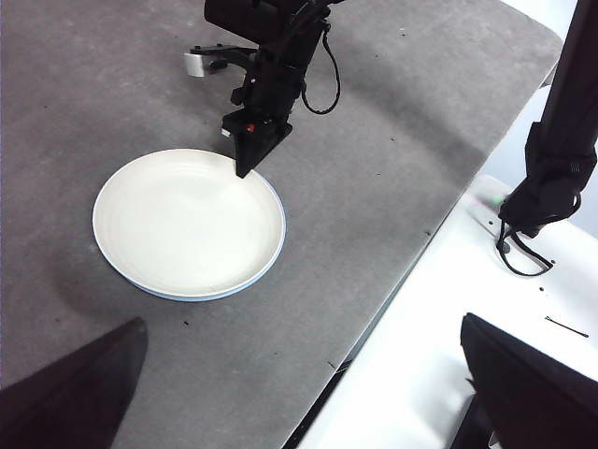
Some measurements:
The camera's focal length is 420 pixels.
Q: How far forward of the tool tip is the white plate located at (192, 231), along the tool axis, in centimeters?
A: Approximately 35.9 cm.
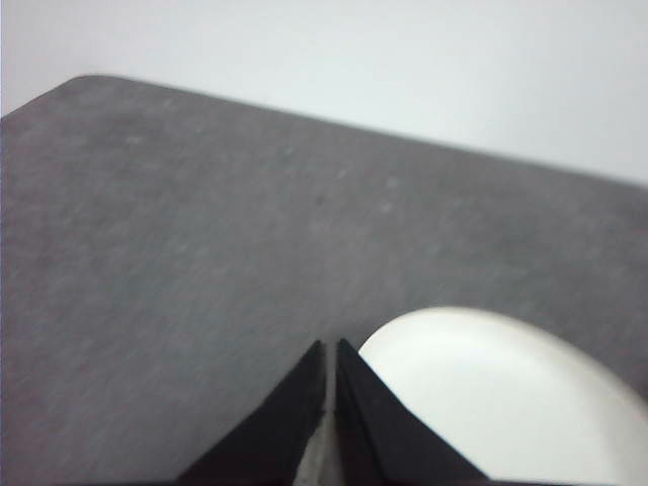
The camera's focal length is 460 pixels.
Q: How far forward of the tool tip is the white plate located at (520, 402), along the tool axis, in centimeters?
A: Approximately 14.4 cm.
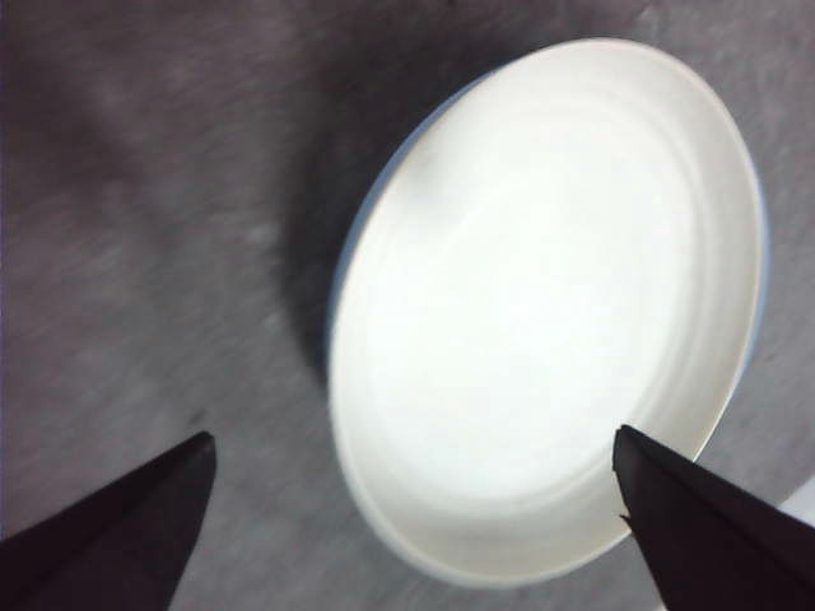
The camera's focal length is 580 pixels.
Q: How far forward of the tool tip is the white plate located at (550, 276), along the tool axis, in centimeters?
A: Approximately 11.9 cm.
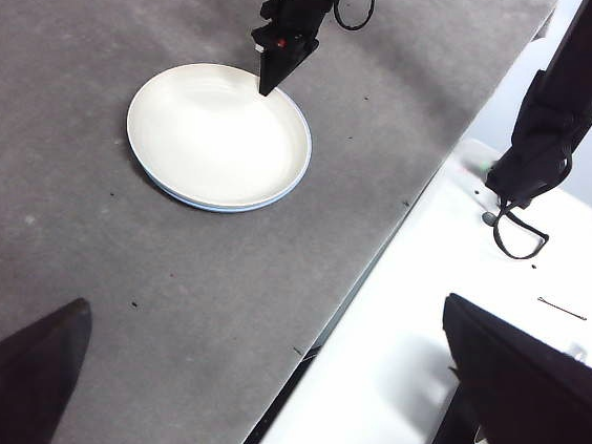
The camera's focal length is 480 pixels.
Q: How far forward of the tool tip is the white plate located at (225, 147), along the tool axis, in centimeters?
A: Approximately 42.6 cm.
